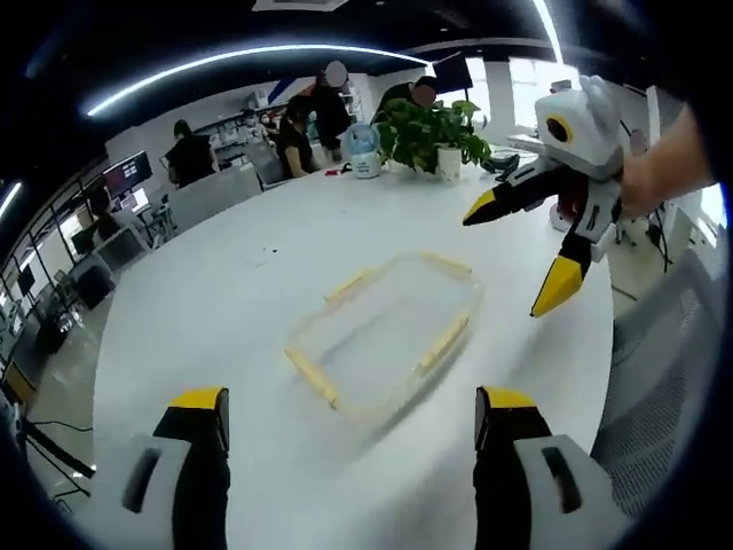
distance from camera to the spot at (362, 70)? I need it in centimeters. About 465.6 cm.
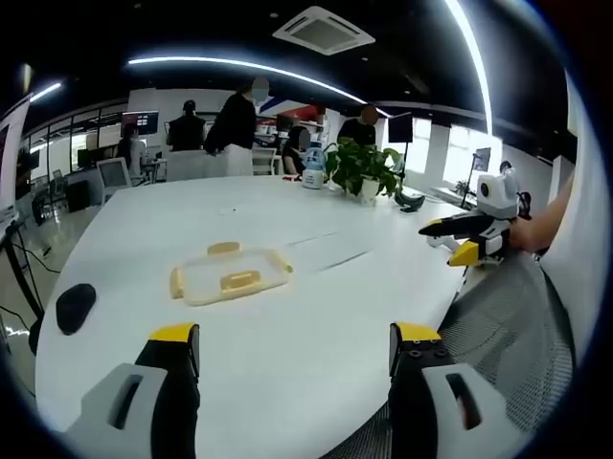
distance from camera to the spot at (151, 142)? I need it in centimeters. About 332.4 cm.
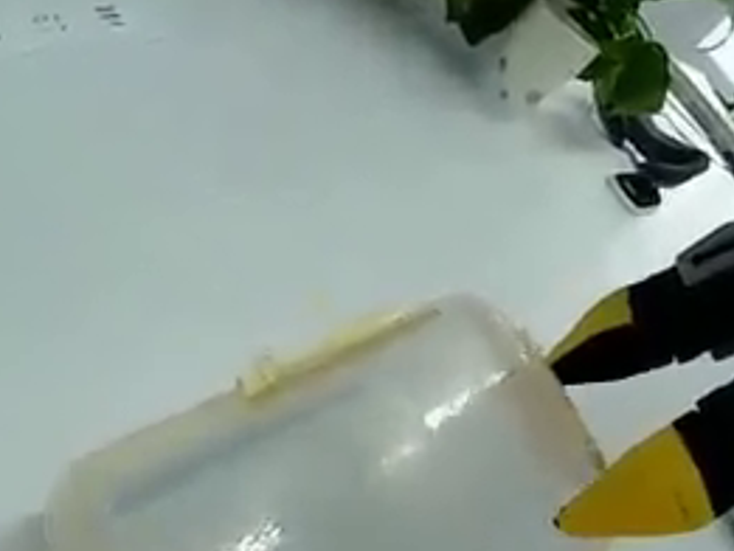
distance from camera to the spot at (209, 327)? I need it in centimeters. About 23.2 cm.
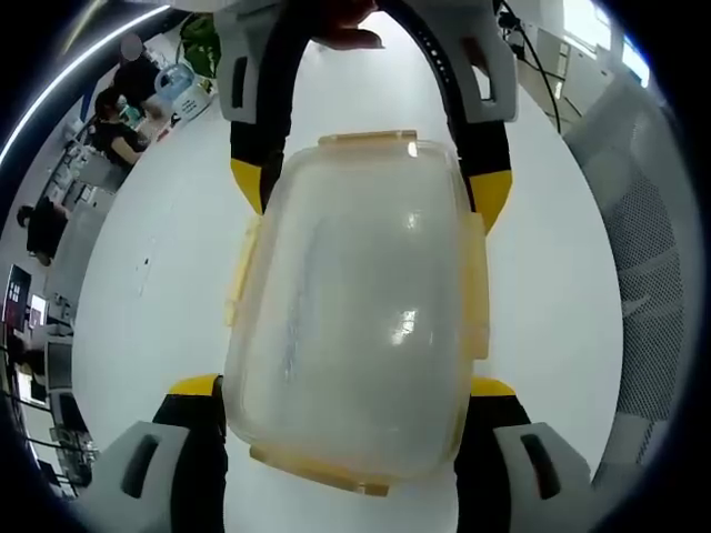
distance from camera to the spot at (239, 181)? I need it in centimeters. About 12.1 cm.
